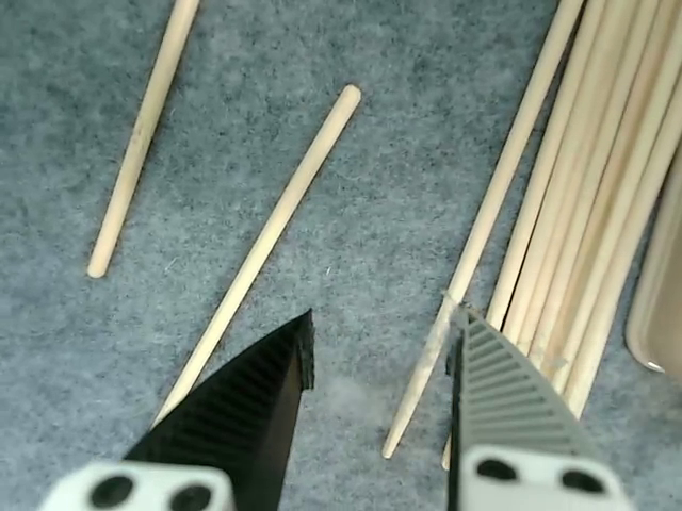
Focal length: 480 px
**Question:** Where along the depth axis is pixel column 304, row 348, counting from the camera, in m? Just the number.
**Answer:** 0.123

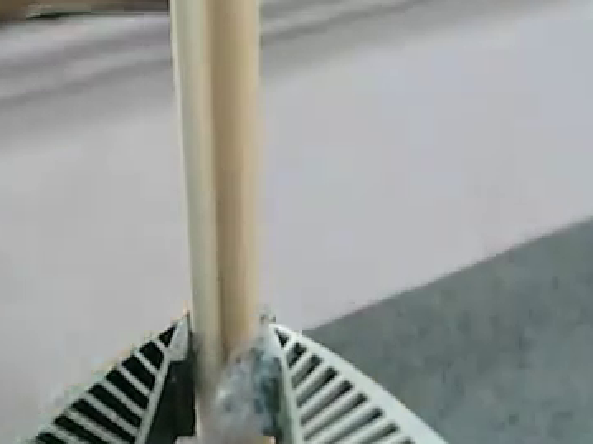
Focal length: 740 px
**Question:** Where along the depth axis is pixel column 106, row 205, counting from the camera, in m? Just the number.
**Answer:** 0.421

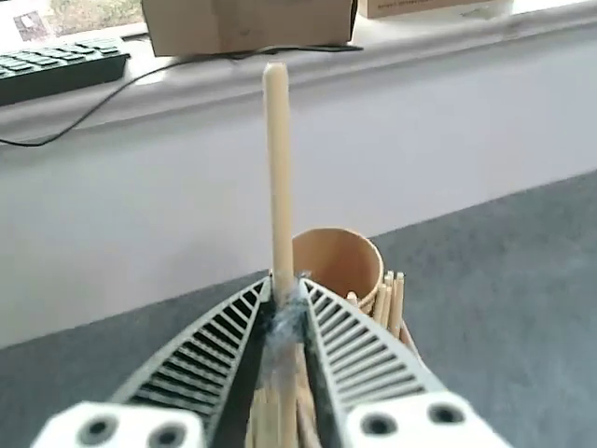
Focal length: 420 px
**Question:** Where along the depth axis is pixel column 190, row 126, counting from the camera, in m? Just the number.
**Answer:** 0.414

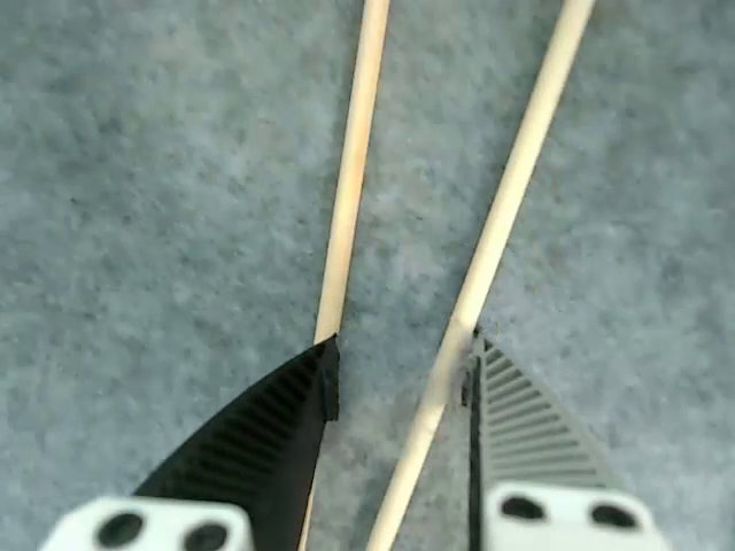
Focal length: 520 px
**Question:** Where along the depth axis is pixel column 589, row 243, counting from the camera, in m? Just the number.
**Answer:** 0.124

